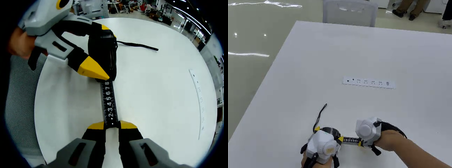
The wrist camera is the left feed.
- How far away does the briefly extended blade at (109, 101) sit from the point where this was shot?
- 5.0 inches
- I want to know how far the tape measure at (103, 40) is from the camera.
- 3.7 inches
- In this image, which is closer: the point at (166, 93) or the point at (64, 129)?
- the point at (64, 129)
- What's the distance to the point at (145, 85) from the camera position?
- 5.9 inches
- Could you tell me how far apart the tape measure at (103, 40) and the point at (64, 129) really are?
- 7.5 inches
